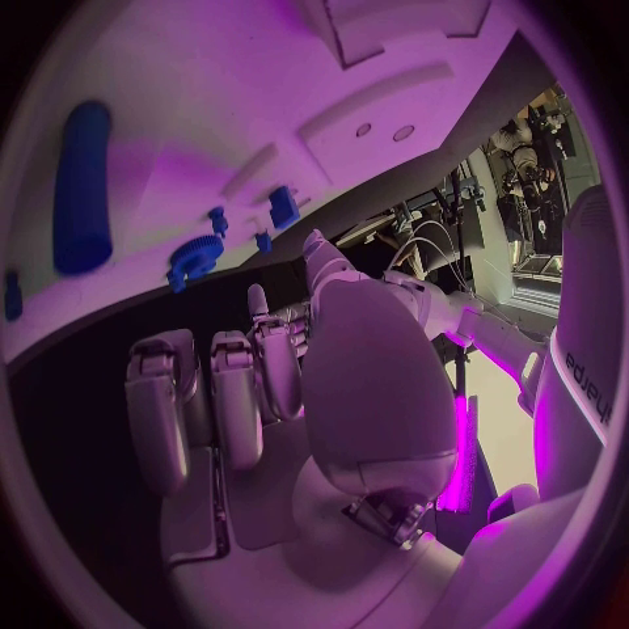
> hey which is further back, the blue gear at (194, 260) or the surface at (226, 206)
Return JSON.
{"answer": "blue gear at (194, 260)"}
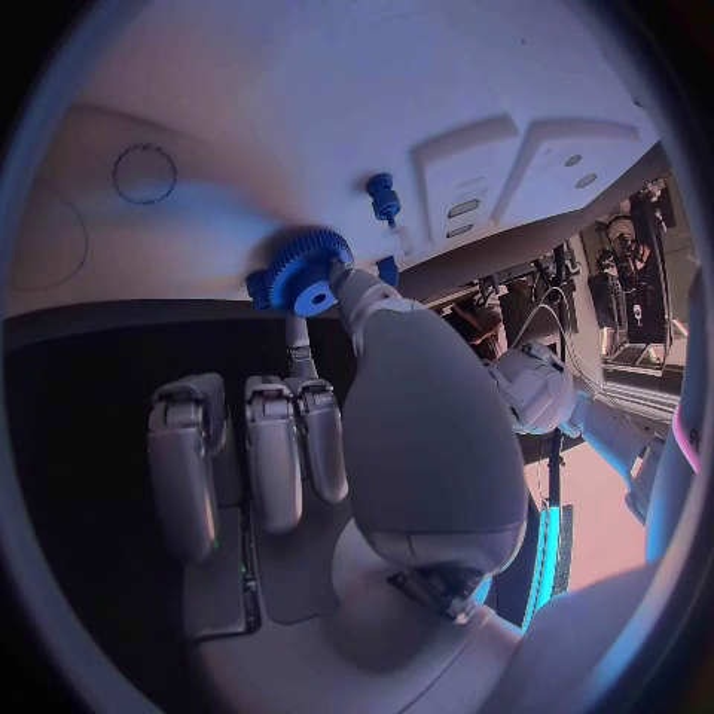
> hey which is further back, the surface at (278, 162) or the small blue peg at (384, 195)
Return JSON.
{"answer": "small blue peg at (384, 195)"}
